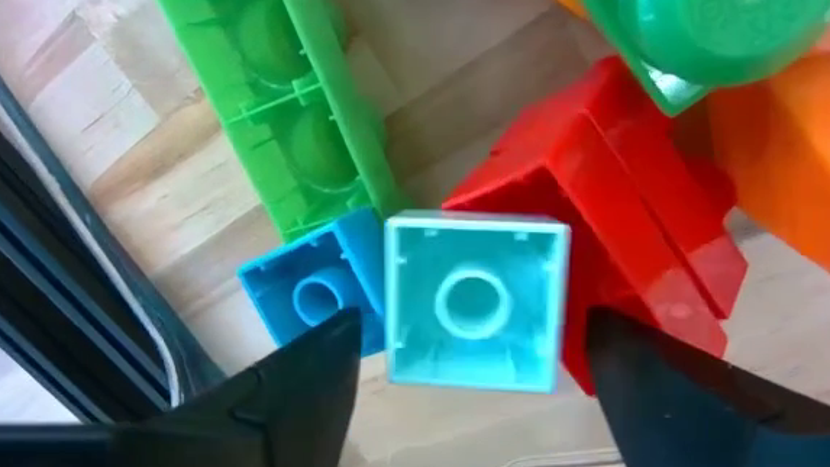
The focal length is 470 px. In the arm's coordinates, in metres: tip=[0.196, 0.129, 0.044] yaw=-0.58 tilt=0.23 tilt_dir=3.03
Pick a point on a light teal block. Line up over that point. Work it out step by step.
Light teal block: pixel (472, 303)
Where the gripper would land: (477, 324)
Gap right in the image ≈ 0.000 m
Gap up in the image ≈ 0.016 m
Image right, in the arm's axes = (cos(yaw), sin(yaw)) = (cos(-0.58), sin(-0.58)) = (0.836, -0.548)
Image up, in the arm's axes = (-sin(yaw), cos(yaw)) = (0.548, 0.836)
Move = gap right × image right + gap up × image up = 0.000 × (0.836, -0.548) + 0.016 × (0.548, 0.836) = (0.009, 0.013) m
Goal = tip + move = (0.196, 0.129) + (0.009, 0.013) = (0.205, 0.142) m
Length of the move = √(0.009² + 0.013²) = 0.016 m
Lined up before moving (within 0.02 m)? 0.016 < 0.02, so yes
